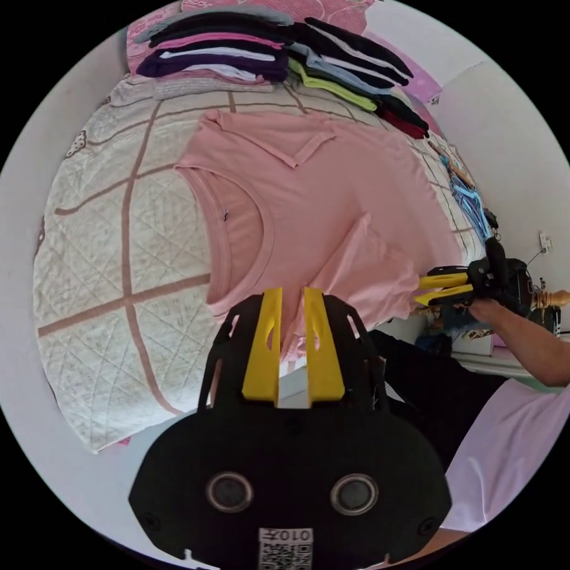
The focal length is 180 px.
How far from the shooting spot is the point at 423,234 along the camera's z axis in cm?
37.8

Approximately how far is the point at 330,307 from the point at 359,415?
0.06 meters

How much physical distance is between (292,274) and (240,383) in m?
0.20

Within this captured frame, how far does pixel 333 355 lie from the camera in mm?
74

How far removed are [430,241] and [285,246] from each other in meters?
0.44

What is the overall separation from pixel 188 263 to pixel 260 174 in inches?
7.38

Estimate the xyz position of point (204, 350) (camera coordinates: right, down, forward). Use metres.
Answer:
(-0.106, 0.086, 0.207)

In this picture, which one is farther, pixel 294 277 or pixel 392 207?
pixel 392 207

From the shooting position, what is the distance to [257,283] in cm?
23.7

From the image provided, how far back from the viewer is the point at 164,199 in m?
0.22

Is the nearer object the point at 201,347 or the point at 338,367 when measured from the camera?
the point at 338,367

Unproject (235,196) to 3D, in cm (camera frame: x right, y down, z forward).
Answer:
(-7.8, -14.0, 25.0)

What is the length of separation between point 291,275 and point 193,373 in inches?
7.68

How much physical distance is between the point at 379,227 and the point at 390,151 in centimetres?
33.8

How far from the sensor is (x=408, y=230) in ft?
1.17

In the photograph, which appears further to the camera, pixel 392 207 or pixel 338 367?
pixel 392 207

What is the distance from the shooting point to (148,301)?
0.19m

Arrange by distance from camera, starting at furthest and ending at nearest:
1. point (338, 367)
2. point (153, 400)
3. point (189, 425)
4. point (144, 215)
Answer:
point (144, 215) → point (153, 400) → point (338, 367) → point (189, 425)

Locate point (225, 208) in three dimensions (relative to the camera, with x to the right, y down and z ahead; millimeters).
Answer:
(-91, -117, 245)

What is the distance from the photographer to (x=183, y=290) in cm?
21.3

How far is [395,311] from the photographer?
32.2 centimetres

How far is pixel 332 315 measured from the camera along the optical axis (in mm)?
95

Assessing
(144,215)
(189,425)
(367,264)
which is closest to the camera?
(189,425)
